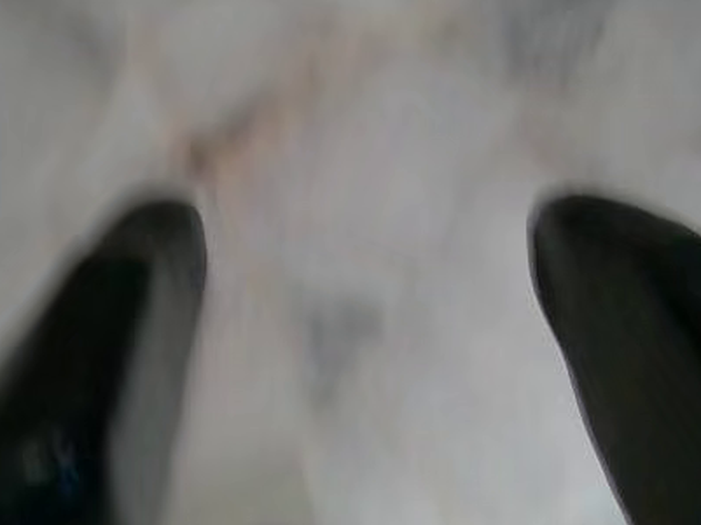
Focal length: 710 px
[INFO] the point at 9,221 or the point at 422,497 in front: the point at 422,497
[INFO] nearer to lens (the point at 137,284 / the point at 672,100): the point at 137,284
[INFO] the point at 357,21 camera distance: 79.7 cm
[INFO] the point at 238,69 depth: 78.5 cm
